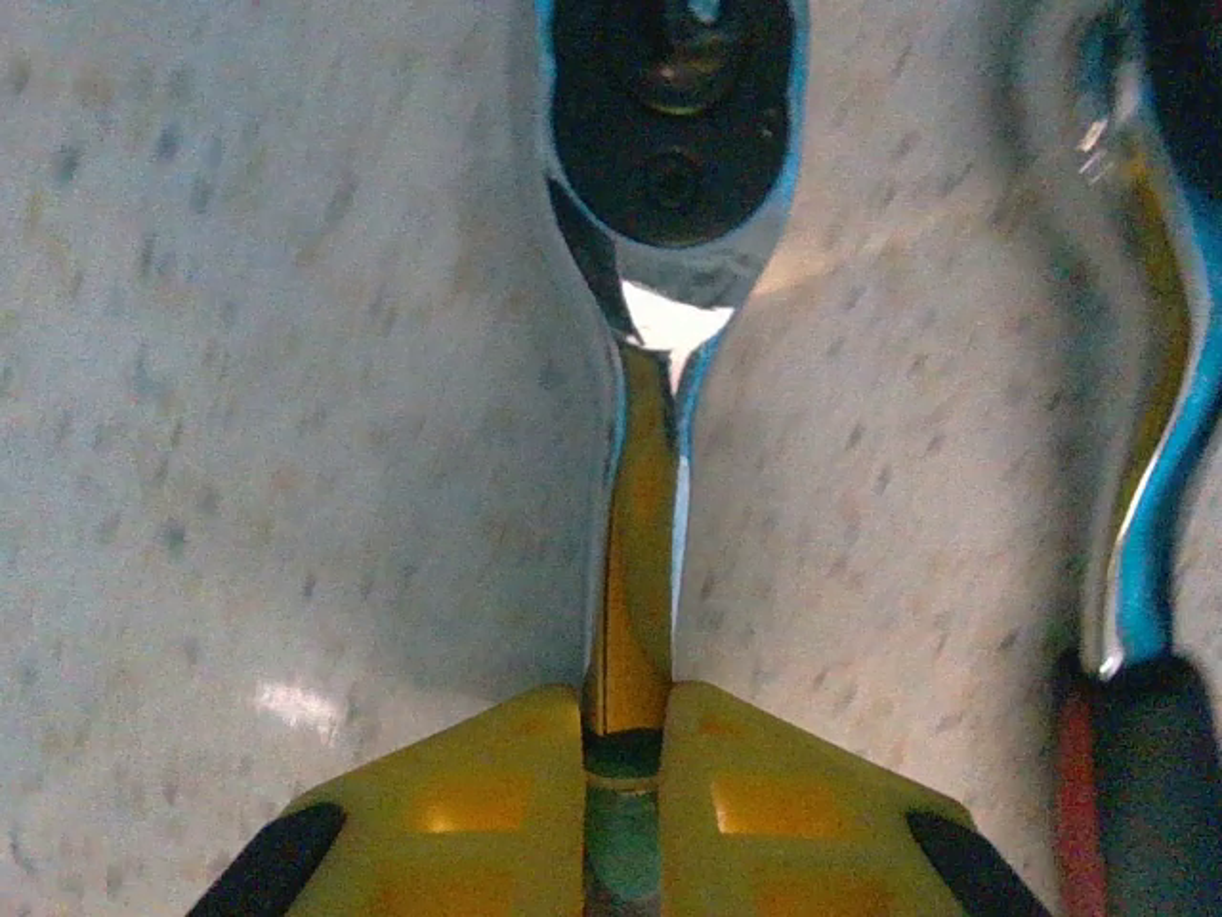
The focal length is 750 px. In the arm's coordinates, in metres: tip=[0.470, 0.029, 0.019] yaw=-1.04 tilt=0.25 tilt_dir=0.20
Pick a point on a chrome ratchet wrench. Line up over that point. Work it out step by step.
Chrome ratchet wrench: at (646, 459)
Where the gripper would land: (617, 702)
Error right in the image ≈ 0.002 m
Error up in the image ≈ 0.036 m
Image right, in the arm's axes = (cos(yaw), sin(yaw)) = (cos(-1.04), sin(-1.04)) = (0.506, -0.862)
Image up, in the arm's axes = (-sin(yaw), cos(yaw)) = (0.862, 0.506)
Move = error right * image right + error up * image up = 0.002 * (0.506, -0.862) + 0.036 * (0.862, 0.506) = (0.032, 0.016) m
Target = tip + move = (0.470, 0.029) + (0.032, 0.016) = (0.502, 0.045) m
Length of the move = sqrt(0.032^2 + 0.016^2) = 0.036 m
Lined up before moving (within 0.02 m)? 0.036 >= 0.02, so no
